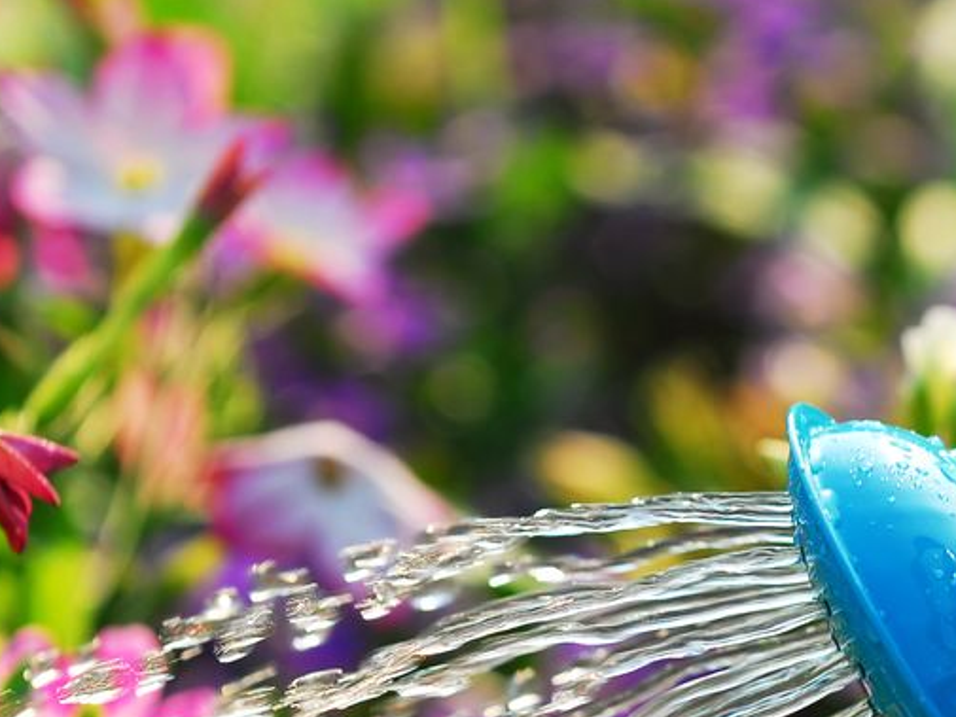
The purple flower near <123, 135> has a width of 50 mm.
